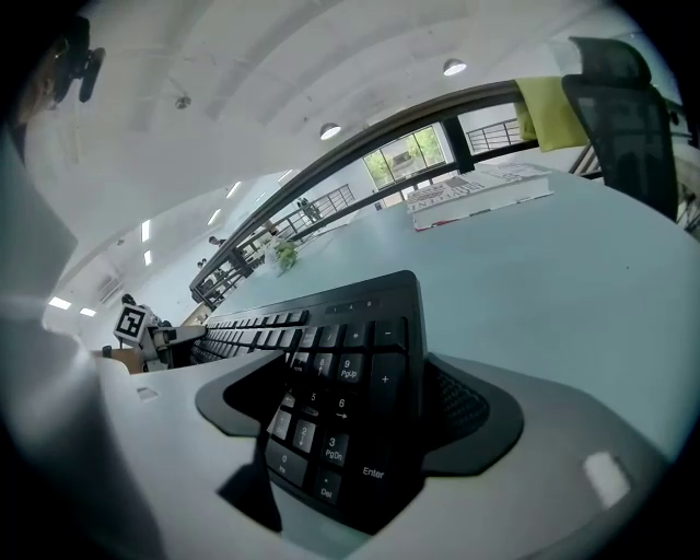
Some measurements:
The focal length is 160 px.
Depth estimate for the surface at <491, 301>, please.
A: 0.19 m
B: 0.11 m
=> B: 0.11 m
which one closer to camera, the surface at <464, 203> or the surface at <433, 278>?
A: the surface at <433, 278>
B: the surface at <464, 203>
=> A: the surface at <433, 278>
Of the surface at <430, 281> and the surface at <483, 186>, is the latter farther from the camera?
A: Yes
B: No
=> A: Yes
Need depth of the surface at <228, 184> from the camera.
A: 2.97 m
B: 5.57 m
=> A: 2.97 m
Could you estimate how far the surface at <477, 190> is from the camera?
A: 0.20 m
B: 0.37 m
=> A: 0.20 m
In three-dimensional space, how far apart are the surface at <464, 203> and the surface at <228, 184>?
A: 21.03 m
B: 45.68 m
C: 9.68 m
D: 4.46 m
=> D: 4.46 m
